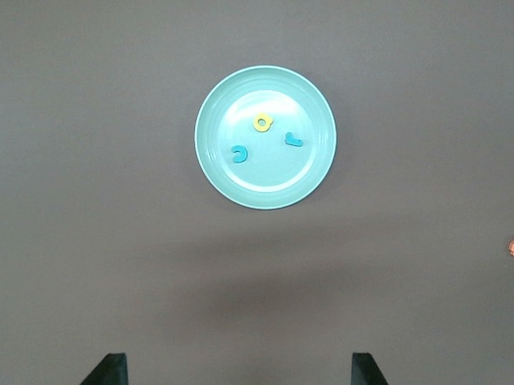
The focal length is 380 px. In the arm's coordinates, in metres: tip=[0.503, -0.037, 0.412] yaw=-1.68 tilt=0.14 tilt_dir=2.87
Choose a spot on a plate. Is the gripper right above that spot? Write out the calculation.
Plate: pixel (265, 132)
Where the gripper would land: (263, 199)
Error right in the picture ~ 0.004 m
Error up in the picture ~ 0.096 m
Picture right, in the arm's axes = (cos(yaw), sin(yaw)) = (cos(-1.68), sin(-1.68)) = (-0.109, -0.994)
Picture up, in the arm's axes = (-sin(yaw), cos(yaw)) = (0.994, -0.109)
Move = error right * picture right + error up * picture up = 0.004 * (-0.109, -0.994) + 0.096 * (0.994, -0.109) = (0.095, -0.014) m
New position = tip + move = (0.503, -0.037) + (0.095, -0.014) = (0.598, -0.051) m
Length of the move = sqrt(0.095**2 + (-0.014)**2) = 0.096 m
Lined up (within 0.02 m)? 0.096 >= 0.02, so no
